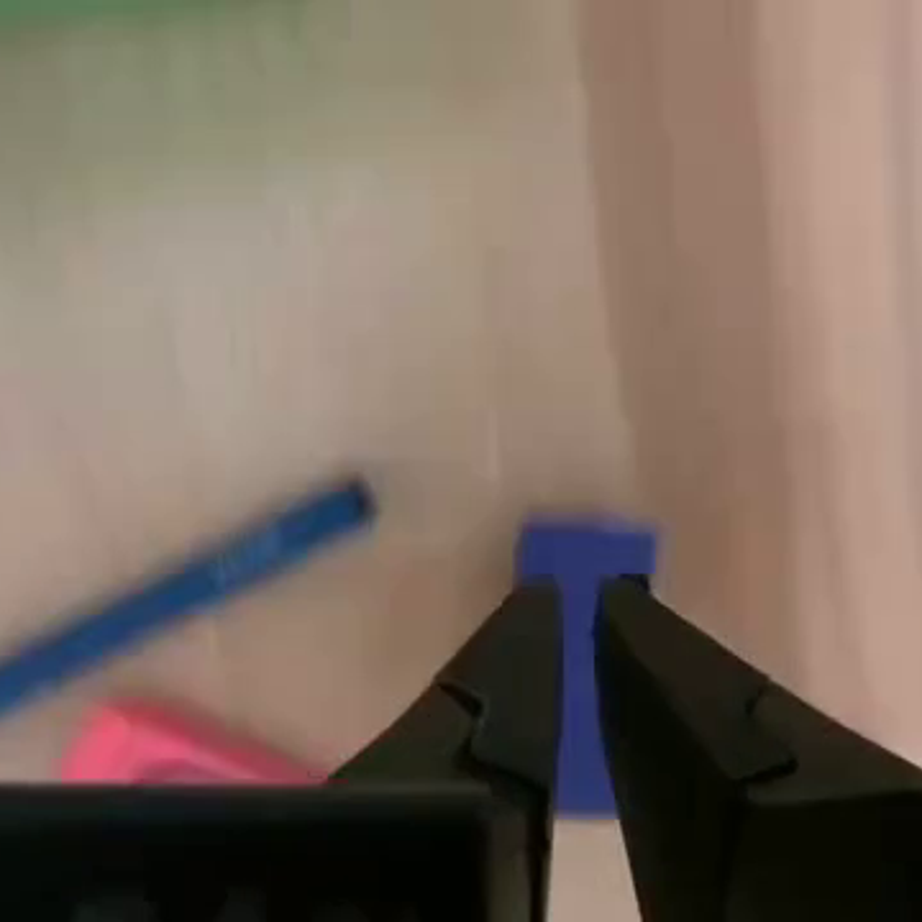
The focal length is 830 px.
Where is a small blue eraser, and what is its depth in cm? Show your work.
Location: (577, 551)
Edges: (586, 521), (586, 815)
Size in pixels = 815 − 521 = 294 px
Actual size ≈ 5.0 cm
Depth = focal length × actual size ÷ size in pixels = 830 × 5.0 ÷ 294 = 14.1 cm
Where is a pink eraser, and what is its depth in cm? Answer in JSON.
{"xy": [144, 744], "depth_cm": 13.3}
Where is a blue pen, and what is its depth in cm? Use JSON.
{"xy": [275, 546], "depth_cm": 13.1}
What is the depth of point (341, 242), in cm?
12.9
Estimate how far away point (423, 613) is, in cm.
13.8
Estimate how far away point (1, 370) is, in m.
0.125
